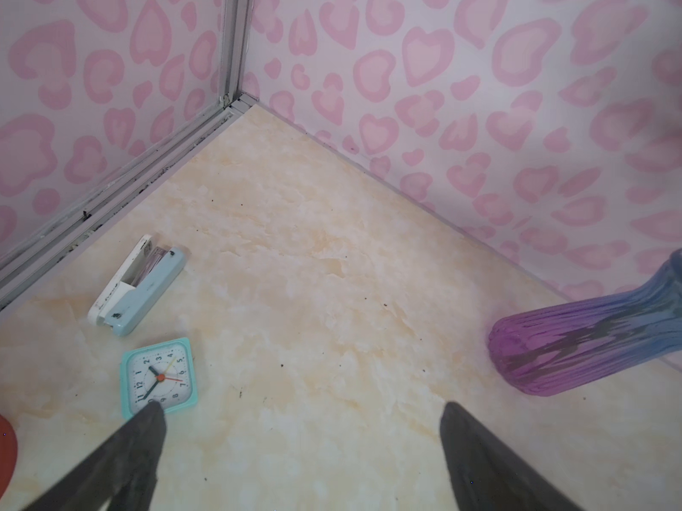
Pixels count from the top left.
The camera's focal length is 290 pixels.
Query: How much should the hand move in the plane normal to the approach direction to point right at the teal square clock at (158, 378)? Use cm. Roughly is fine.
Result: The alignment correction needed for the teal square clock at (158, 378) in gripper coordinates is 13 centimetres to the left and 13 centimetres down.
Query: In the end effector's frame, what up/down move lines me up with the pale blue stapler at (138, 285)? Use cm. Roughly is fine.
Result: In gripper coordinates, the vertical correction needed to align with the pale blue stapler at (138, 285) is 7 centimetres down.
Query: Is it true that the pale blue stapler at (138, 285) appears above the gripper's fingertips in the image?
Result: Yes.
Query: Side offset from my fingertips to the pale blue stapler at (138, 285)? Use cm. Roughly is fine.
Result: Around 16 centimetres to the left.
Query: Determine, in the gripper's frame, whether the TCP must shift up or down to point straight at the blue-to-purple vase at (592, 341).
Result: In the tool frame, pointing straight at the blue-to-purple vase at (592, 341) requires the gripper to move down.
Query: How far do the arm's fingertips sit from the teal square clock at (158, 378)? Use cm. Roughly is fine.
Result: About 22 centimetres from the teal square clock at (158, 378).
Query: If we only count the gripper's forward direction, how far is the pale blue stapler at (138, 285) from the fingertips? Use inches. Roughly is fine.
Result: It's 8 inches.
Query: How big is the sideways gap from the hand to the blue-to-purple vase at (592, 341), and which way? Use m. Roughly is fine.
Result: Approximately 0.34 metres to the right.
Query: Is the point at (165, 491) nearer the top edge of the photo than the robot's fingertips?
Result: No.
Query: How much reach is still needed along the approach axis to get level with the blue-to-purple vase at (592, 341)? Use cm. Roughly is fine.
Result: 19 centimetres.
